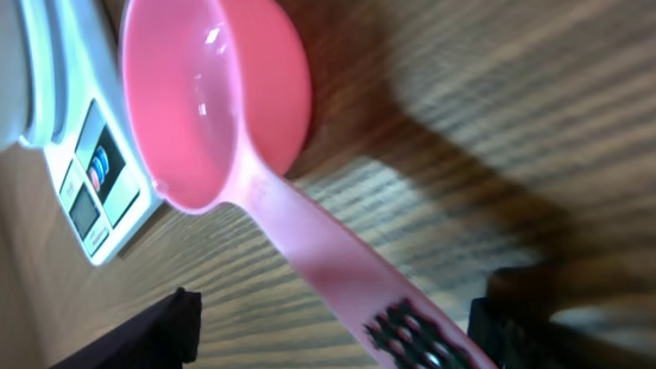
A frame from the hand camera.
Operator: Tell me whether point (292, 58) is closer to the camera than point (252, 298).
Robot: yes
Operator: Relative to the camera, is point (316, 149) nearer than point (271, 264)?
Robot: yes
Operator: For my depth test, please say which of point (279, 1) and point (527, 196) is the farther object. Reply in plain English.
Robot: Comparing how far point (279, 1) and point (527, 196) are from the camera, the farther is point (279, 1).
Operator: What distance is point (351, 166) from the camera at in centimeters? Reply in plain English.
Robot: The distance from the camera to point (351, 166) comes out to 11.7 centimeters.
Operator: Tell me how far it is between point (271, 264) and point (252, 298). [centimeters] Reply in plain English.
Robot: The distance of point (271, 264) from point (252, 298) is about 2.6 centimeters.
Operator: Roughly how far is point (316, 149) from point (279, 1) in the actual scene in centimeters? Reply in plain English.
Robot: The straight-line distance between point (316, 149) and point (279, 1) is 4.9 centimeters.
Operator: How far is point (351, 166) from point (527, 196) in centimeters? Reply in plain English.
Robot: Point (527, 196) lies at a distance from point (351, 166) of about 5.0 centimeters.
